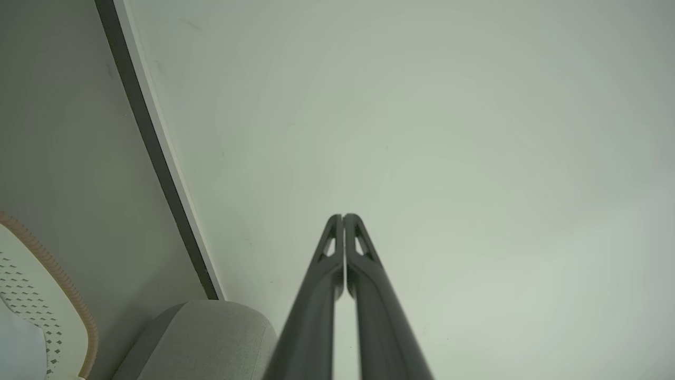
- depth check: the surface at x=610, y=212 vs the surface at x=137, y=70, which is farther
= surface at x=610, y=212
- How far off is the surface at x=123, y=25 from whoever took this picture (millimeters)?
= 502
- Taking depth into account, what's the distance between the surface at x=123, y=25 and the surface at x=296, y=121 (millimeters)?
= 401
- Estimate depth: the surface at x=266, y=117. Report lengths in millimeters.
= 608
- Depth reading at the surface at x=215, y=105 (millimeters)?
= 595
